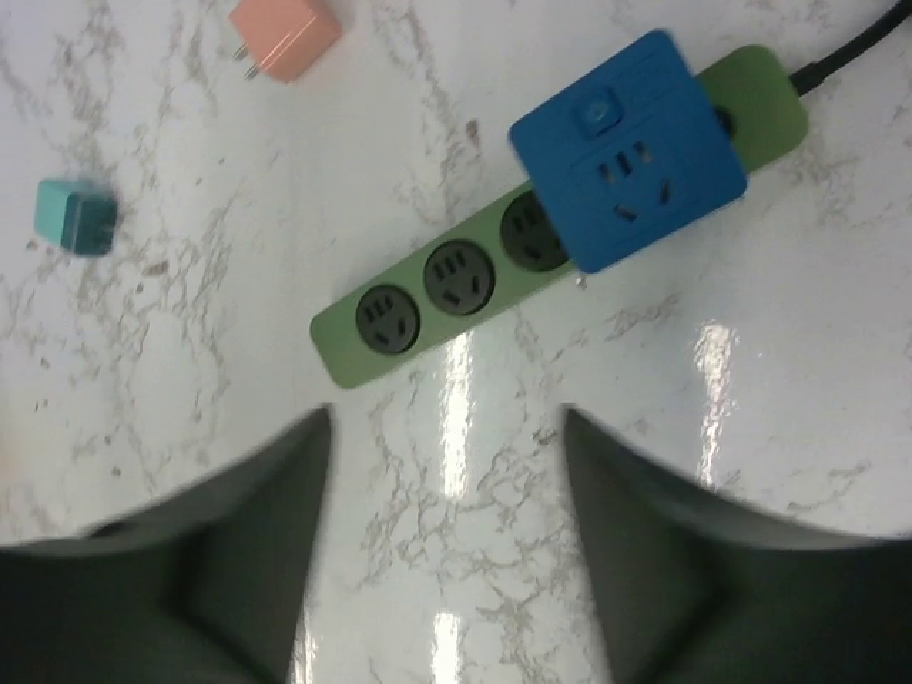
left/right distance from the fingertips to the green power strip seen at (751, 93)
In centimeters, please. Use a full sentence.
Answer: Compared with the fingertips, the green power strip seen at (751, 93) sits off to the side by 11.9 centimeters right.
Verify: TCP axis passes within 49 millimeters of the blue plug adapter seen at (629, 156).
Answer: no
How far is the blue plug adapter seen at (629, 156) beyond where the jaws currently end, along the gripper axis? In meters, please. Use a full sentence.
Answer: To be level with the blue plug adapter seen at (629, 156), the gripper must still advance 0.080 meters.
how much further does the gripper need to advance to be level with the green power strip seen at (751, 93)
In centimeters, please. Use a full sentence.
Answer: Counting only the direction the gripper points, the green power strip seen at (751, 93) is ahead of the jaw tips by 13.2 centimeters.
